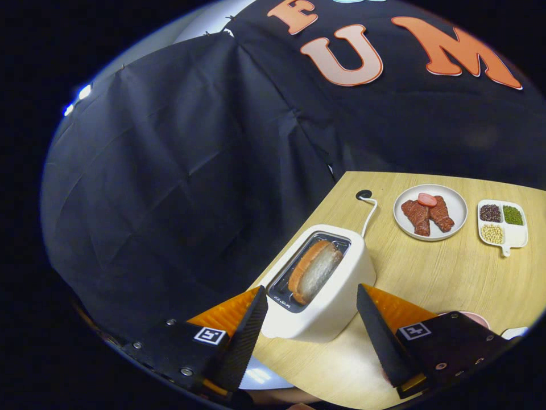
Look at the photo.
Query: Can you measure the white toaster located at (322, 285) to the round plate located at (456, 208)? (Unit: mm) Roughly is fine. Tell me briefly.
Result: My estimate is 418 mm.
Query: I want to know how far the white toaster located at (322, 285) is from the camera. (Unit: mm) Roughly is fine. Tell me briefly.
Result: About 223 mm from the camera.
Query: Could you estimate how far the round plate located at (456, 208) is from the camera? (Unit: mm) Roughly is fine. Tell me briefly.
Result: Close to 301 mm.
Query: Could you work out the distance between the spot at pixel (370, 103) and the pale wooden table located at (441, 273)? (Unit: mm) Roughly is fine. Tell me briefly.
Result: Looks like 715 mm.
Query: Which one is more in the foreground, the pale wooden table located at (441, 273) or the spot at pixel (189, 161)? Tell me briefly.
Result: That's the pale wooden table located at (441, 273).
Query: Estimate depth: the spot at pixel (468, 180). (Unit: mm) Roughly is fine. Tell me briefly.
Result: It's 334 mm away.
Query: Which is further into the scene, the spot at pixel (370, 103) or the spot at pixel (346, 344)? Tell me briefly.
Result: The spot at pixel (370, 103), I'd say.
